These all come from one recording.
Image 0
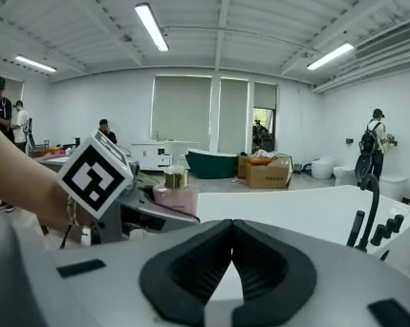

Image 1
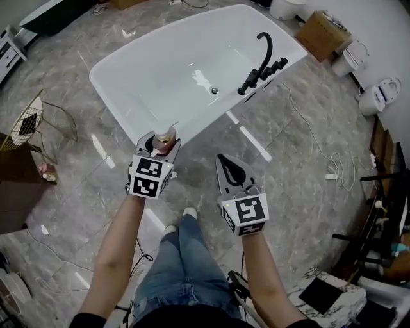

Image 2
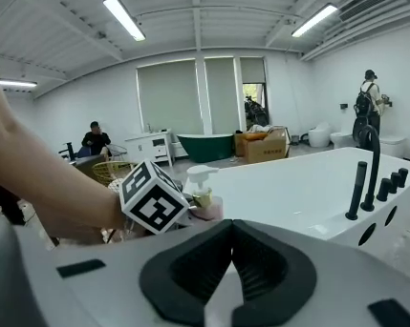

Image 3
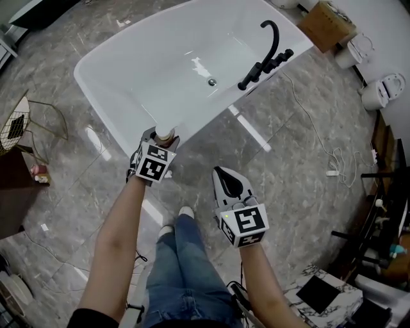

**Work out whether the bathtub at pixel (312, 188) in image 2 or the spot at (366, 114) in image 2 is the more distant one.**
The spot at (366, 114) in image 2.

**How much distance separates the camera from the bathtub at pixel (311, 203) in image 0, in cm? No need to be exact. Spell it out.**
Eighty centimetres.

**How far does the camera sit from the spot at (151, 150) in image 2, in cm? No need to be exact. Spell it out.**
Three hundred twenty-nine centimetres.

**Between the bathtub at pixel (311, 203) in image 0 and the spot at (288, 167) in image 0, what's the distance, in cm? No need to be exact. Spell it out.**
One hundred seventy-nine centimetres.

